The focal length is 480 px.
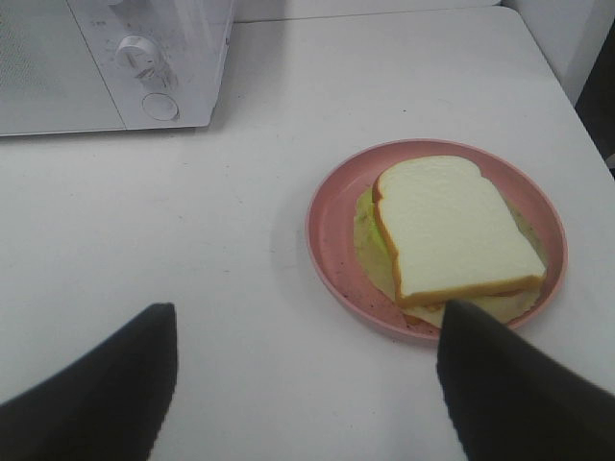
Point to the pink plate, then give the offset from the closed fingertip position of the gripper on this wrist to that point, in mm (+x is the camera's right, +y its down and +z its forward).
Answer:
(322, 245), offset (13, -1, 306)

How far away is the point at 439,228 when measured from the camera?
37.6 cm

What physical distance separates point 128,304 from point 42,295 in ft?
0.262

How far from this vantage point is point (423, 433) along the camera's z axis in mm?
328

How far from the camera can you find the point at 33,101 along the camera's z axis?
502 mm

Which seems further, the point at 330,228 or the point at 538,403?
the point at 330,228

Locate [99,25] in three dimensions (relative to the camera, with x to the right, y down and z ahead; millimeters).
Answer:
(-187, -167, 435)

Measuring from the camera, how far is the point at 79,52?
45.7cm

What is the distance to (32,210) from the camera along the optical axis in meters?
0.487

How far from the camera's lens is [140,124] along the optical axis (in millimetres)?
523

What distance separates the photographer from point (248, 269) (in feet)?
1.388

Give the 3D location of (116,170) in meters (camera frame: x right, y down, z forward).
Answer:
(-0.204, -0.044, 0.516)

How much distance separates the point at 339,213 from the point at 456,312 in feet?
1.111

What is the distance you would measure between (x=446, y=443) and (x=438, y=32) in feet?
1.699

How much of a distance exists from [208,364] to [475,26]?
0.551 meters

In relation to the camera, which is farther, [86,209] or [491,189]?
[86,209]

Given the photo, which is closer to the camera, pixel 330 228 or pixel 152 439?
pixel 152 439

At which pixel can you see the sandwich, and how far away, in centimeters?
(452, 226), 37.6 centimeters

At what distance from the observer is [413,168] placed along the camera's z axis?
417 millimetres
